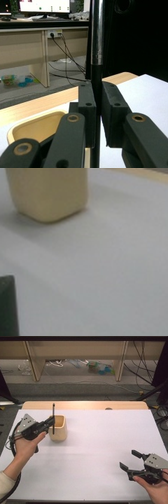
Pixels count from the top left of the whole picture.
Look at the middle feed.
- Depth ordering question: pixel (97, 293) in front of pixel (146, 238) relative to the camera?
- Yes
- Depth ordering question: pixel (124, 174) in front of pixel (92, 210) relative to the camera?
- No
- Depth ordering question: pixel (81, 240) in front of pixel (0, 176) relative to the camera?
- Yes
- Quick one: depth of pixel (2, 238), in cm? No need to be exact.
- Approx. 38 cm
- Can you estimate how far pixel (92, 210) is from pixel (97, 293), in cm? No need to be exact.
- Approx. 17 cm
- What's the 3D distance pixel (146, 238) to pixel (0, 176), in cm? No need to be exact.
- Approx. 31 cm
